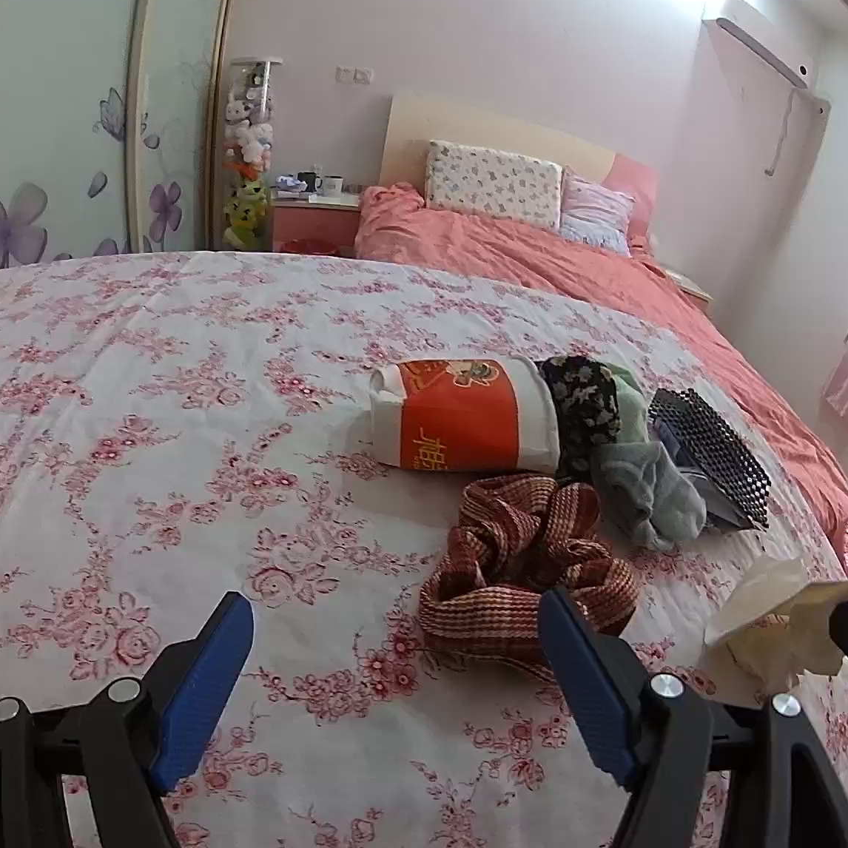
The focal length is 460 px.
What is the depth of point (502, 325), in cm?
36.7
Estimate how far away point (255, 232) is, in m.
1.96
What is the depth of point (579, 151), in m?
1.78
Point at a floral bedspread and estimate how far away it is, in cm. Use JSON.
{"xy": [48, 461], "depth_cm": 18.4}
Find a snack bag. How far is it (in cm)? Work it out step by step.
Location: (438, 414)
Endpoints: (372, 415), (555, 415)
Apparent size = 555 - 372 = 183 px
Real size: about 8.5 cm
Distance = focal length * real size / apparent size = 460 * 8.5 / 183 = 21.4 cm
